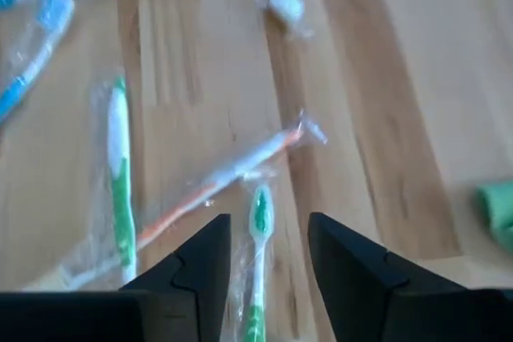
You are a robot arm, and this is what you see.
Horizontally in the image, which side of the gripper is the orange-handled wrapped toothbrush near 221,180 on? left
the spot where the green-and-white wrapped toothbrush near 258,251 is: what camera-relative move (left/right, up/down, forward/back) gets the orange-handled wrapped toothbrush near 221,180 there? right by 0.8in / down by 1.5in / back by 0.2in
